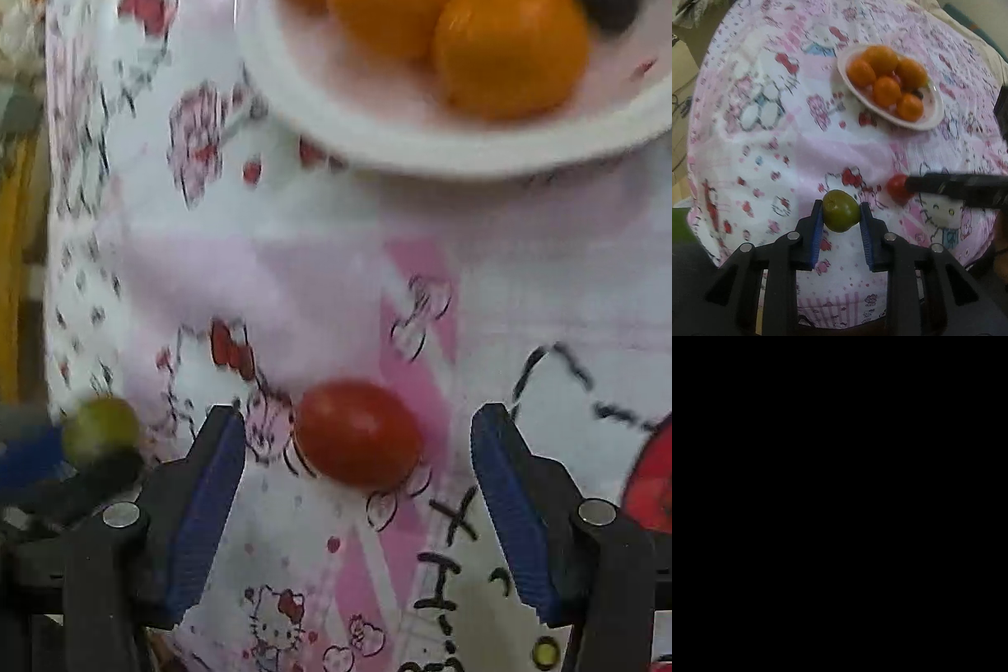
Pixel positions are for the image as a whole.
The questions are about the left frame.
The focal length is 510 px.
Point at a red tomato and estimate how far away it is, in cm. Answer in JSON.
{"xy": [358, 433], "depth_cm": 13.8}
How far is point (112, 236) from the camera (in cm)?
21.0
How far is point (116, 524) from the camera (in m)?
0.073
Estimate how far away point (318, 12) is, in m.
0.172
